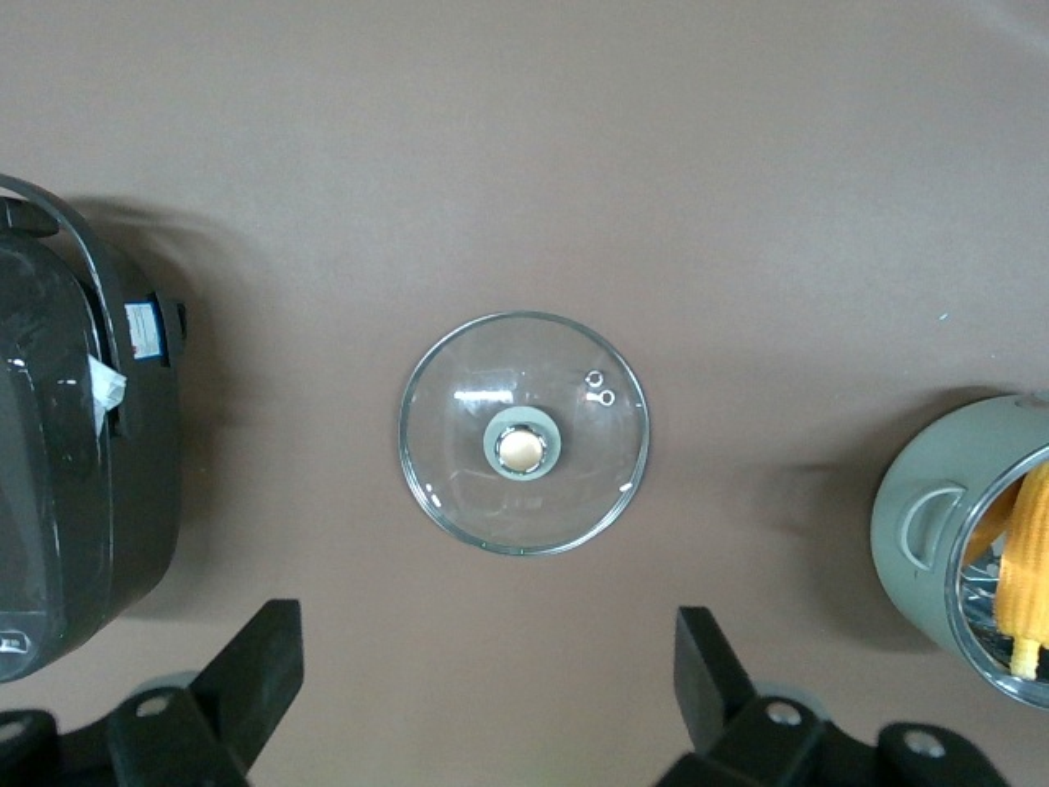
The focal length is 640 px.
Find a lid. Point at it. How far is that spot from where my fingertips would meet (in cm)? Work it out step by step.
Where the fingertips would meet: at (489, 640), depth: about 16.4 cm
Lid: at (574, 476), depth: about 61.9 cm
Ahead = object depth - fingertip depth = 61.9 - 16.4 = 45.5 cm
Right of the fingertips: about 5.4 cm
Down from the fingertips: about 1.1 cm
Distance = sqrt(ahead^2 + right^2 + down^2) = sqrt(45.5^2 + 5.4^2 + 1.1^2) = 45.8 cm
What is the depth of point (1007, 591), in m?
0.51
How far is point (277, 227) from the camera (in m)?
0.59
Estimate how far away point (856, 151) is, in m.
0.57
